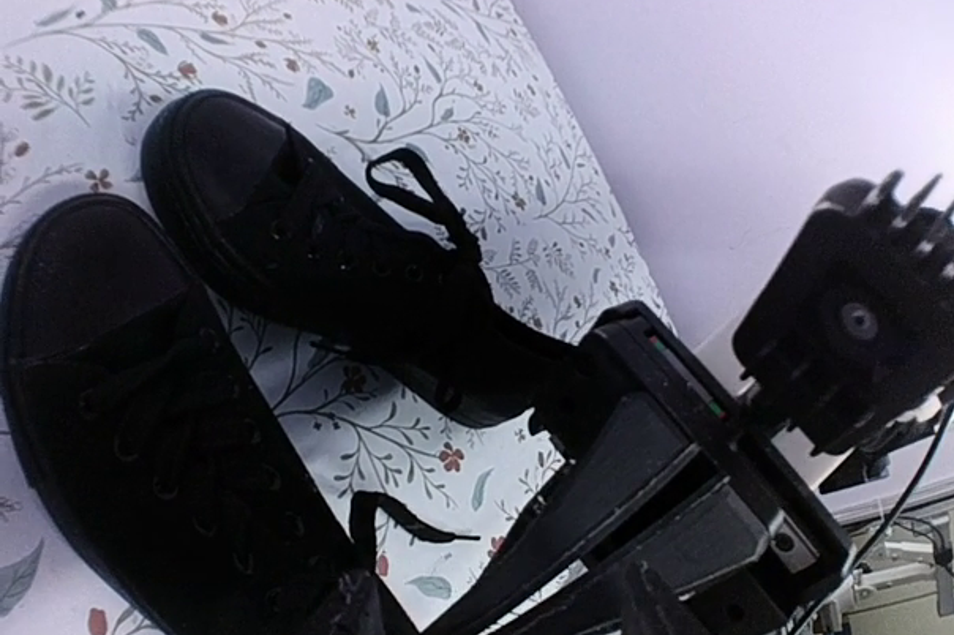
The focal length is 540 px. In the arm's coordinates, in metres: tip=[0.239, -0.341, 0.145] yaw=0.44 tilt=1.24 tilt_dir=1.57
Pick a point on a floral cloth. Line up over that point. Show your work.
Floral cloth: pixel (381, 49)
Where the gripper would land: (485, 596)
Gap right in the picture ≈ 0.013 m (as if seen from straight overhead; perspective puts the point's pixel left of the landing spot)
Gap up in the picture ≈ 0.374 m
Picture right, in the arm's axes = (cos(yaw), sin(yaw)) = (cos(0.44), sin(0.44)) = (0.905, 0.426)
Picture up, in the arm's axes = (-sin(yaw), cos(yaw)) = (-0.426, 0.905)
Move = gap right * picture right + gap up * picture up = 0.013 * (0.905, 0.426) + 0.374 * (-0.426, 0.905) = (-0.148, 0.344) m
New position = tip + move = (0.239, -0.341) + (-0.148, 0.344) = (0.091, 0.003) m
Length of the move = sqrt((-0.148)^2 + 0.344^2) = 0.374 m
Already lined up (within 0.02 m)? 0.374 >= 0.02, so no
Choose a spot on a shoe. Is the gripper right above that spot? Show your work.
Shoe: pixel (261, 212)
Where the gripper would land: (485, 596)
Gap right in the picture ≈ -0.034 m
Gap up in the picture ≈ 0.134 m
Picture right, in the arm's axes = (cos(yaw), sin(yaw)) = (cos(0.44), sin(0.44)) = (0.905, 0.426)
Picture up, in the arm's axes = (-sin(yaw), cos(yaw)) = (-0.426, 0.905)
Move = gap right * picture right + gap up * picture up = -0.034 * (0.905, 0.426) + 0.134 * (-0.426, 0.905) = (-0.088, 0.107) m
New position = tip + move = (0.239, -0.341) + (-0.088, 0.107) = (0.151, -0.234) m
Length of the move = sqrt((-0.088)^2 + 0.107^2) = 0.139 m
Lined up (within 0.02 m)? 0.139 >= 0.02, so no
